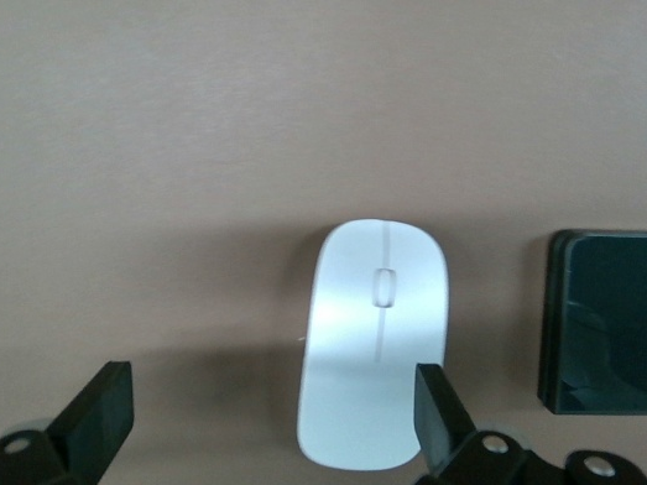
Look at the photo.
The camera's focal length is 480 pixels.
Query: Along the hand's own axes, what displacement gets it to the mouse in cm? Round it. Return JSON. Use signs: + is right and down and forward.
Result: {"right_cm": 4, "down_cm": -1, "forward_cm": 4}
